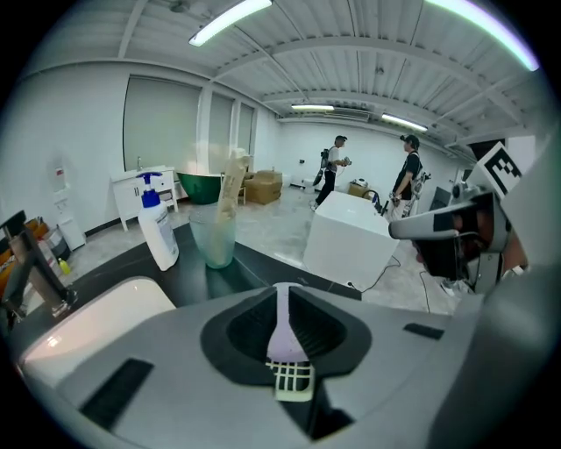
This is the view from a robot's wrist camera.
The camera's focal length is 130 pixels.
1. Measure the soap @ (159,235) to the spot at pixel (282,144), straight line. I need it in feet. Round it.
17
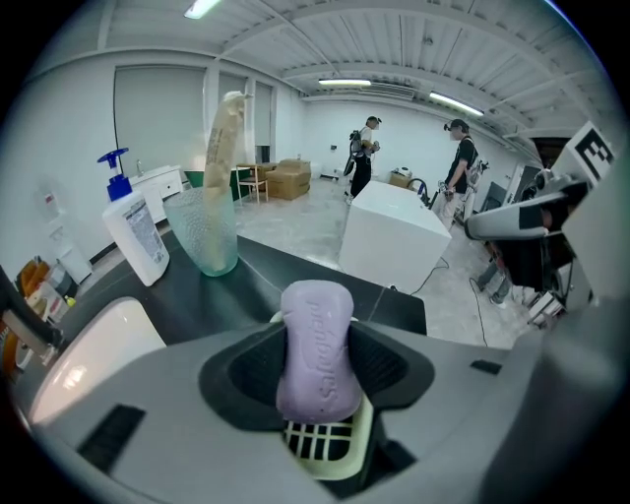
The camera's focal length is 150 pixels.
2. Measure the spot at pixel (424,161) to the green cup @ (205,235), straight line. I need it in feet. Round it.
15
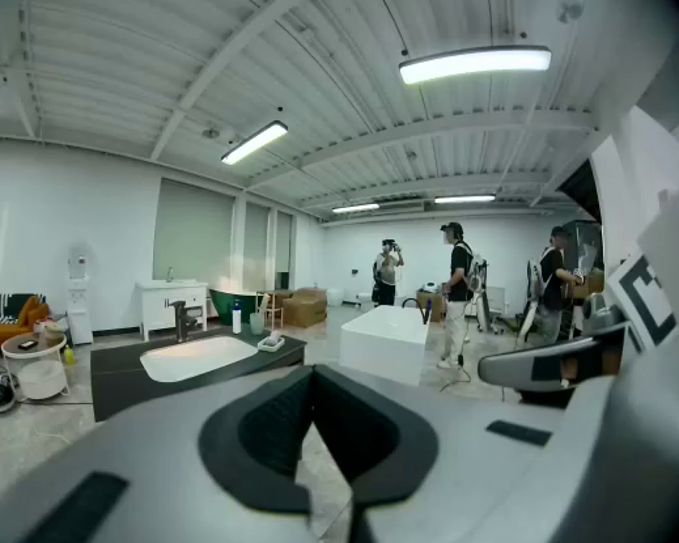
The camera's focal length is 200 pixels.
3. Measure the small pale soap @ (275,336) to the spot at pixel (429,164), straight line. I need it in feet. Round it.
11
